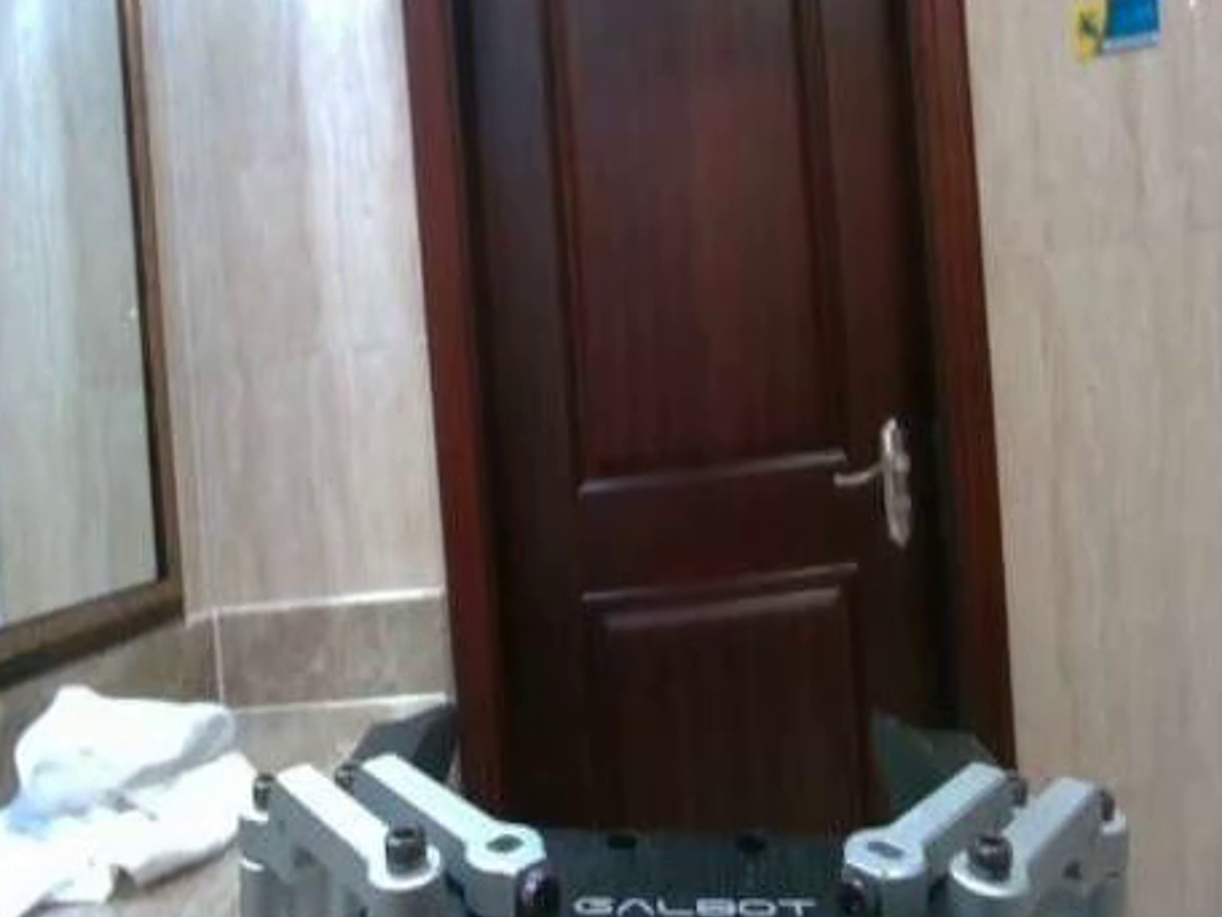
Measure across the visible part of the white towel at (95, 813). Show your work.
True size ≈ 19.0 cm
Edge pixels: (53, 704), (119, 874)
Size in the image = √((119 - 53)² + (874 - 704)²) = 182 px
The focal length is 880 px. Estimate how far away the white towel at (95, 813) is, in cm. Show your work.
Distance from the camera = focal length · true size / size in the image = 880 · 19.0 / 182 = 91.9 cm
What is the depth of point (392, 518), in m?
1.372
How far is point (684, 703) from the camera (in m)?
1.454
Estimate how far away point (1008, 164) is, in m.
1.318
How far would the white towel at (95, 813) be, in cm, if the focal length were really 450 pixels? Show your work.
Distance from the camera = focal length · true size / size in the image = 450 · 19.0 / 182 = 47.0 cm
